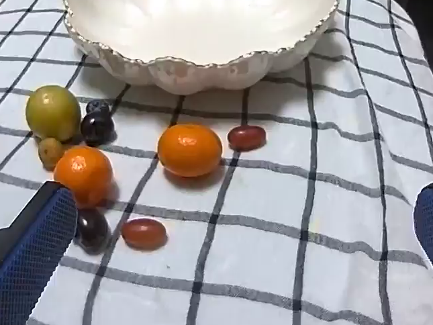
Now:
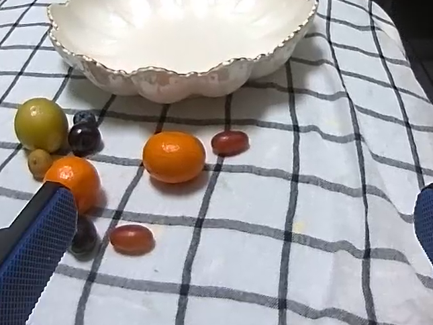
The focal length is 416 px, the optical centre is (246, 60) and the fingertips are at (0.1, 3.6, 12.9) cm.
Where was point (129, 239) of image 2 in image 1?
[141, 234]
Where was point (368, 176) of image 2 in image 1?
[386, 176]
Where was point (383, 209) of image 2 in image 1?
[401, 210]
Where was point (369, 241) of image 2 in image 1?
[387, 243]
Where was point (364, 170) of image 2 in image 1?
[383, 170]
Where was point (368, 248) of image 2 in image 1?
[386, 249]
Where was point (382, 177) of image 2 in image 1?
[400, 178]
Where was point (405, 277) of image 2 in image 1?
[423, 281]
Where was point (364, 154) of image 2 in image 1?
[382, 153]
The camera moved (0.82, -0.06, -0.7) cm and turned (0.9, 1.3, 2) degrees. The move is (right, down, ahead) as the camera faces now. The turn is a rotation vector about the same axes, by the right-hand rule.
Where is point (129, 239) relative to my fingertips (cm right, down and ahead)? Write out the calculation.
Same point in image 1: (141, 234)
Lens distortion: too large to triangulate
Depth by eye: about 24.7 cm
Right of the camera: about -7.7 cm
Down from the camera: about 11.8 cm
From the fingertips = (right, down, depth) - fingertips = (-7.7, 11.8, 24.7) - (0.1, 3.6, 12.9) = (-7.8, 8.2, 11.8) cm
Would closing now pinch that exact spot? no
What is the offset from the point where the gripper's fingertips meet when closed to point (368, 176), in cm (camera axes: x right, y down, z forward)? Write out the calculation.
Same point in image 1: (386, 176)
Lens distortion: too large to triangulate
Depth by eye: about 28.6 cm
Right of the camera: about 8.9 cm
Down from the camera: about 8.4 cm
From the fingertips = (right, down, depth) - fingertips = (8.9, 8.4, 28.6) - (0.1, 3.6, 12.9) = (8.8, 4.8, 15.7) cm
Would closing now pinch that exact spot? no
